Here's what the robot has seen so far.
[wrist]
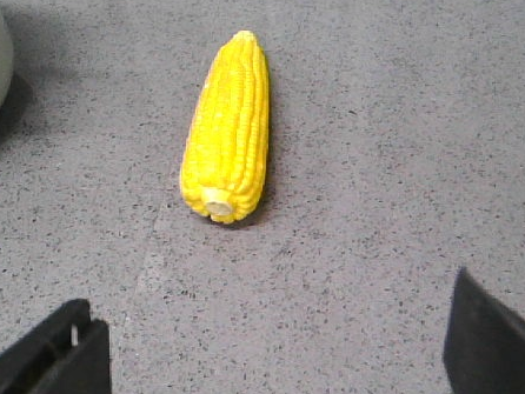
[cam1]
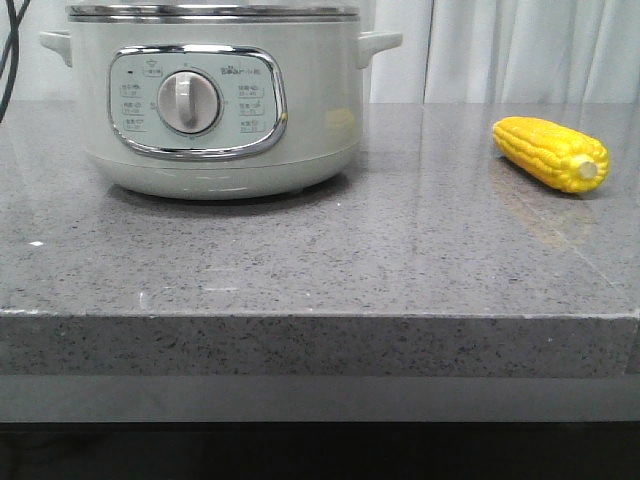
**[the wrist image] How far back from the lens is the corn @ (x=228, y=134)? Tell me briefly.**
Maybe 35.4cm.

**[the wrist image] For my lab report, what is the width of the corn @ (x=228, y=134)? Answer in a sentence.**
That'd be about 5.2cm.

